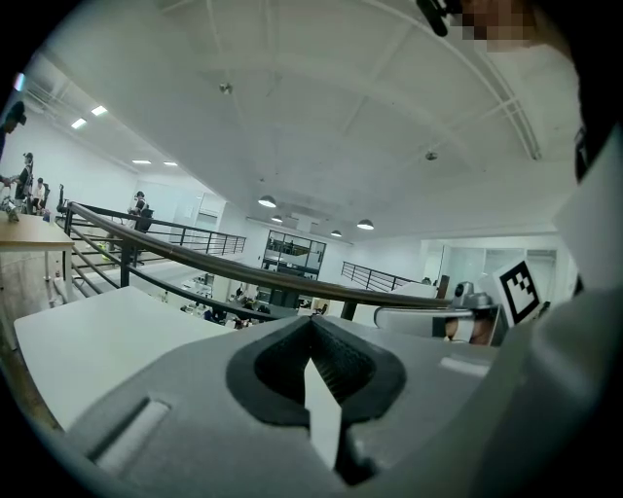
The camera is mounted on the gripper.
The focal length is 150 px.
Operator: Give the depth of the spot at pixel (294, 119) relative to the camera. Use feet.
Robot: 8.3 feet.
Operator: How far are the spot at pixel (293, 122) and the spot at pixel (235, 190) from each other in feet?
Robot: 11.5 feet.
Operator: Looking at this photo, is the spot at pixel (293, 122) farther from the camera than the spot at pixel (180, 195)?
Robot: No.
